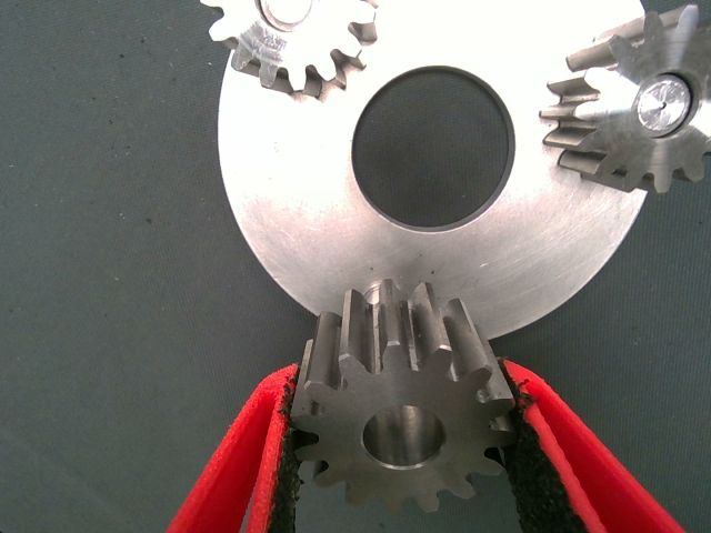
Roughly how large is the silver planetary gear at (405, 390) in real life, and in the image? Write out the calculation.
Real span ~ 4.6 cm
Edge pixels: (395, 510), (414, 290)
Span in pixels = sqrt((414 - 395)**2 + (510 - 290)**2) = 221 px
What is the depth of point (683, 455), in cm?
17.1
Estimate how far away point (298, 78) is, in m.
0.103
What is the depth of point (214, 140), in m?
0.141
